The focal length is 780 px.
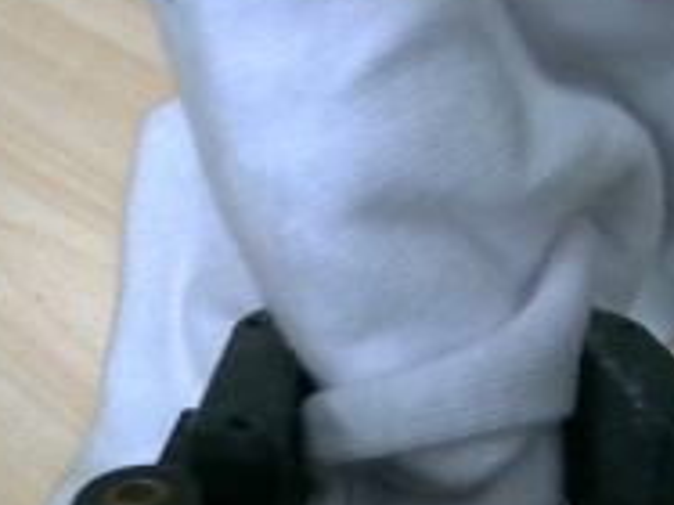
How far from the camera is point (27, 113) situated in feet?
0.503

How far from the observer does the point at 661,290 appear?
0.101m

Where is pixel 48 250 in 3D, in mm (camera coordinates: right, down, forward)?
(-54, 0, 150)

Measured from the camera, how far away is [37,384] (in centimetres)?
14.8

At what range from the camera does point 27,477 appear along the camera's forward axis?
0.148 metres

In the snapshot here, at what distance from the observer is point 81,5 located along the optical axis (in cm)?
15.2

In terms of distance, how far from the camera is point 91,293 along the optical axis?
147 mm

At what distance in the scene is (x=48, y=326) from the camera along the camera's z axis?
0.149 metres

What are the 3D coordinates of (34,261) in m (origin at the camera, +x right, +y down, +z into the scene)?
(-0.057, 0.002, 0.151)

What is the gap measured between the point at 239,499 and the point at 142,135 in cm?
6.3

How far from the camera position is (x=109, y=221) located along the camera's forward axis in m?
0.147

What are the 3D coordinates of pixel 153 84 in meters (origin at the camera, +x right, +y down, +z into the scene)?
(-0.033, -0.030, 0.147)

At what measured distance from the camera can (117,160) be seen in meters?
0.147
